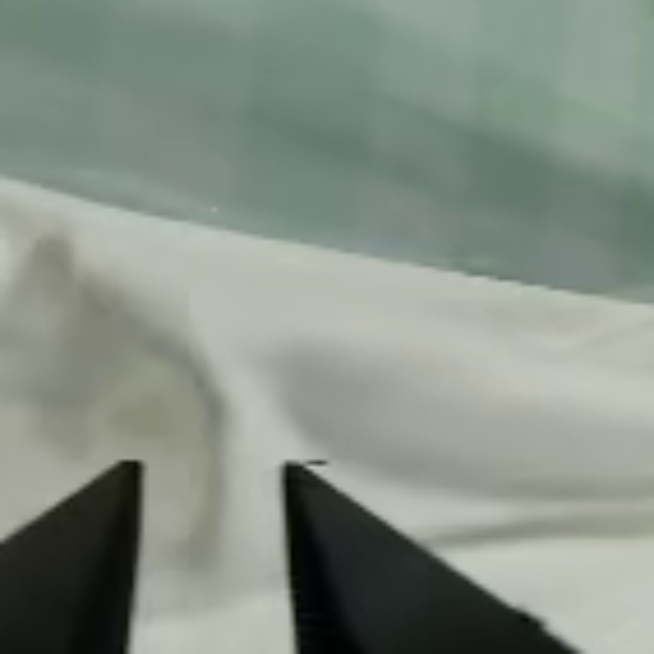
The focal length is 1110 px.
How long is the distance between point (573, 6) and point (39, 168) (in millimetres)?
189

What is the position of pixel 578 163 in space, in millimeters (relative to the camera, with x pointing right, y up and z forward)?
(76, 50, 343)

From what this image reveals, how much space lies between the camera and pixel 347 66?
0.903ft

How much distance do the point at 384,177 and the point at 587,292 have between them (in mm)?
94

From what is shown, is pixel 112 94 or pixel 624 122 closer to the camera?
pixel 112 94

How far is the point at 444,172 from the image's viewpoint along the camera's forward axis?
30.1cm

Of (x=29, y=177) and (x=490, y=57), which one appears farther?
(x=490, y=57)

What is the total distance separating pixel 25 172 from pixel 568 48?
18.8 centimetres

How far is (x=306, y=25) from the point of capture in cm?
26.5

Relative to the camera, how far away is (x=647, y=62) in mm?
368

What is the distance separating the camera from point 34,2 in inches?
8.46

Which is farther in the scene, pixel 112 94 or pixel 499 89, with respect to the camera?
pixel 499 89

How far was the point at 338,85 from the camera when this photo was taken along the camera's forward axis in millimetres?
273

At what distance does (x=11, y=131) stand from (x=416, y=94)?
4.70 inches

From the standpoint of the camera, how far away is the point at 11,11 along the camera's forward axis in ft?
0.693

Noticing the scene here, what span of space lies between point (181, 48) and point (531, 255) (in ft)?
0.437

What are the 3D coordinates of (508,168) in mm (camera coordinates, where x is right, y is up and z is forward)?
(51, 45, 320)

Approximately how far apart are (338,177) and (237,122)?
1.33 inches

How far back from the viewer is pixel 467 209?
308mm

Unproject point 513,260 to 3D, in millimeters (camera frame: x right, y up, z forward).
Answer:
(53, 19, 323)

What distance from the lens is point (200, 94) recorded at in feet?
0.802
